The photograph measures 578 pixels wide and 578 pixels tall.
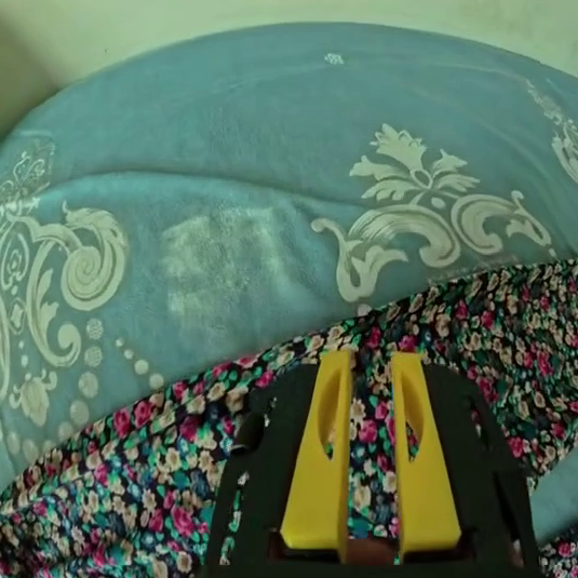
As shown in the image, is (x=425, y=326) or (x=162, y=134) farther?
(x=162, y=134)

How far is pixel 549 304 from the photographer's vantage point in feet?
0.714

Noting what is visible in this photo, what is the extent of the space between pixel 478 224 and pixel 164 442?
318mm

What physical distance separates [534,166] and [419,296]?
0.283 metres

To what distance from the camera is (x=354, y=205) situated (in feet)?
0.828

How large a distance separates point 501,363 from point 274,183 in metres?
0.239

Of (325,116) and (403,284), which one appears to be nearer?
(403,284)

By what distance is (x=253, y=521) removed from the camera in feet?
0.189

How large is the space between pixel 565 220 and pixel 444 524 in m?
0.397

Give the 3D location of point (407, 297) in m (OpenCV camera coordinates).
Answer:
(0.085, 0.004, 0.210)

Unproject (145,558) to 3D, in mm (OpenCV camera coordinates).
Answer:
(-116, 169, 147)

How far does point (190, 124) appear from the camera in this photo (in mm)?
291

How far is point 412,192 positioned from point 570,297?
0.196 meters

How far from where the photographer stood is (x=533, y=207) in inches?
10.63

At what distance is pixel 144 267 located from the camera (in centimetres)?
23.3

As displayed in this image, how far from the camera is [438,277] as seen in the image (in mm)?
231

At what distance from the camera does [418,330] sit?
204 mm

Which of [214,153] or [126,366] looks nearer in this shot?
[126,366]

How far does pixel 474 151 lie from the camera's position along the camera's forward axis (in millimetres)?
293

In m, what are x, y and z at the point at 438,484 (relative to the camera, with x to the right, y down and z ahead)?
(0.035, 0.047, 0.056)

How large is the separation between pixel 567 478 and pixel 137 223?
449mm
